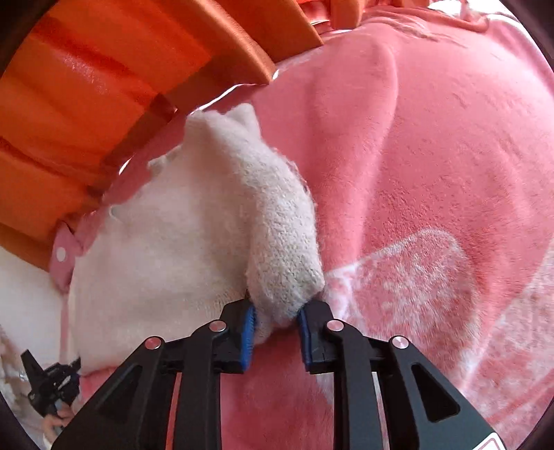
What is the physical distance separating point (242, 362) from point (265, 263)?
0.141ft

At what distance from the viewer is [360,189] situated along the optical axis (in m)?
0.123

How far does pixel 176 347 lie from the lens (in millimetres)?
69

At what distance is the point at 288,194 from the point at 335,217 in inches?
1.42

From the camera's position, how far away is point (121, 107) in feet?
0.958

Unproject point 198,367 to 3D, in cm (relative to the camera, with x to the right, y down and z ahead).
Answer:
(-2.5, 4.4, 5.6)

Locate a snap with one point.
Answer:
[61, 254]

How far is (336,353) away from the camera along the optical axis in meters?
0.065

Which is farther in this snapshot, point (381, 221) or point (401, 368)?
point (381, 221)

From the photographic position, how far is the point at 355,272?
0.349 feet

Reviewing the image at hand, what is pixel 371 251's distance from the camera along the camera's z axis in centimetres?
10.8

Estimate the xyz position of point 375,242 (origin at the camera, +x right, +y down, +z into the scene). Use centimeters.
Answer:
(5.6, 0.6, 10.9)

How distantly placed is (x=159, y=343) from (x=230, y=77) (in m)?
0.373

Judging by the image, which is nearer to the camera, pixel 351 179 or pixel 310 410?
pixel 310 410

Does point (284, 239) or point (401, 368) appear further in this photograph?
point (284, 239)

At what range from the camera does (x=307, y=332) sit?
0.077 m

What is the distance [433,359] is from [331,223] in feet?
0.312

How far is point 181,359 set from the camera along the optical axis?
6.3cm
